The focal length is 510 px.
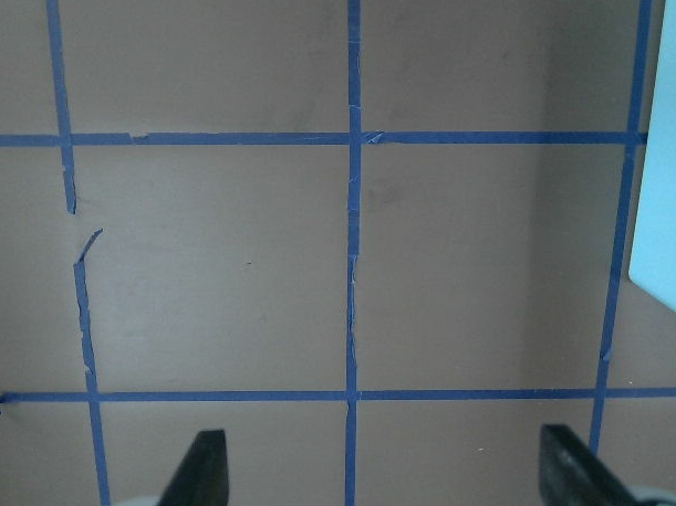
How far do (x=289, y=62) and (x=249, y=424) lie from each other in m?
0.337

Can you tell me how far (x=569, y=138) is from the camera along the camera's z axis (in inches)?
17.33

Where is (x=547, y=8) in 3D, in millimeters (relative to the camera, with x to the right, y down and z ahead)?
(170, -199, 416)

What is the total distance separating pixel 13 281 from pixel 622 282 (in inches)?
21.86

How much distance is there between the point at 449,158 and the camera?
44.4cm

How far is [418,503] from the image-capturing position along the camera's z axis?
1.715 ft

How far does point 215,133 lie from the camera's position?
43.9cm

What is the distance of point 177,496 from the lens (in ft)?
0.365

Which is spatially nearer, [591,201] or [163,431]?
[591,201]

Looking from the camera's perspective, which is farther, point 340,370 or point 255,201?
point 340,370

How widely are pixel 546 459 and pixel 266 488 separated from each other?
1.441ft

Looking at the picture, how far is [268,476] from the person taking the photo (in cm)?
51.5

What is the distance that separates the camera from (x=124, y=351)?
19.07 inches

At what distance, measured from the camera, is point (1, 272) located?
1.530ft

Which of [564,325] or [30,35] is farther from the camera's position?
[564,325]

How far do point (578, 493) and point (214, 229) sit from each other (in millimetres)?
384

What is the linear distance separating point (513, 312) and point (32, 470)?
497 millimetres

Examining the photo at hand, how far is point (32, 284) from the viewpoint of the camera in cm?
46.9

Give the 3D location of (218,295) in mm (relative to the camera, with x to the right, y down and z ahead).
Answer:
(-109, 39, 472)

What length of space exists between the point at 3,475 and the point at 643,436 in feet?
2.100

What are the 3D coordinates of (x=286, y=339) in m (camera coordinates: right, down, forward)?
(-0.049, 0.081, 0.482)
